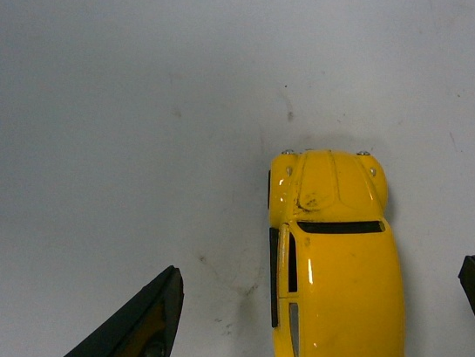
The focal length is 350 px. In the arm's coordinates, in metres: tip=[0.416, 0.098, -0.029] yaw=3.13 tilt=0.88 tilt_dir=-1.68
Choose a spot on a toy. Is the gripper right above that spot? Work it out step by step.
Toy: at (337, 306)
Going straight down, the gripper lands at: (304, 270)
Offset right in the image ≈ 0.009 m
Offset up in the image ≈ -0.010 m
Image right, in the arm's axes = (cos(yaw), sin(yaw)) = (cos(3.13), sin(3.13)) = (-1.000, 0.012)
Image up, in the arm's axes = (-sin(yaw), cos(yaw)) = (-0.012, -1.000)
Move = offset right * image right + offset up * image up = 0.009 * (-1.000, 0.012) + (-0.010) * (-0.012, -1.000) = (-0.009, 0.010) m
Goal = tip + move = (0.416, 0.098) + (-0.009, 0.010) = (0.407, 0.108) m
Length of the move = sqrt((-0.009)^2 + 0.010^2) = 0.013 m
Lined up (within 0.02 m)? 0.013 < 0.02, so yes
